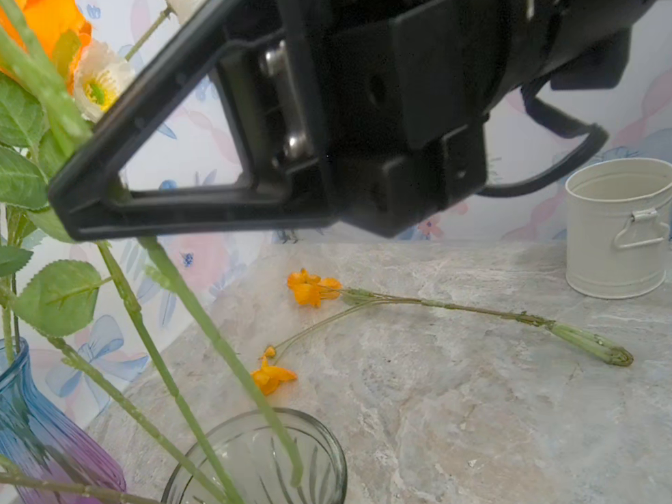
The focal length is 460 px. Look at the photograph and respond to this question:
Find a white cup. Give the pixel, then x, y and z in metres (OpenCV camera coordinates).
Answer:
(617,227), at (0.281, -0.016, 0.550)

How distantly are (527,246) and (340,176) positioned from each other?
0.642m

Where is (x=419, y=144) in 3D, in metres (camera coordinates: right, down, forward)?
(0.018, -0.023, 0.121)

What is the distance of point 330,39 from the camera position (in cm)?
12.8

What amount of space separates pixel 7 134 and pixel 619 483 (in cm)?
49.0

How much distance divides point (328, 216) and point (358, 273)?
646 millimetres

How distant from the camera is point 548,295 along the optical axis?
24.37 inches

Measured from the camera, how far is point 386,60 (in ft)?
0.380

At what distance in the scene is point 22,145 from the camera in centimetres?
21.9

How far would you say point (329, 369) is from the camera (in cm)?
60.0

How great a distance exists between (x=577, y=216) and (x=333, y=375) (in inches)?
12.48

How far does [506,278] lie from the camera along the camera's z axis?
67.3 cm

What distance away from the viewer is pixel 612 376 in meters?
0.496

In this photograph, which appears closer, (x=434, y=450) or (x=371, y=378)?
(x=434, y=450)

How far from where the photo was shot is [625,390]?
47.8cm

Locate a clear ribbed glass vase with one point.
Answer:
(257, 502)

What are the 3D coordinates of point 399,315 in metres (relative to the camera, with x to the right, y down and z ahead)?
(0.082, 0.087, 0.661)

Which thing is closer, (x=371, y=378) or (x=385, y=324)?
(x=371, y=378)

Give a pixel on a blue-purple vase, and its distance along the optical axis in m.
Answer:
(34,437), 0.411 m

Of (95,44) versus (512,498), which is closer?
(95,44)
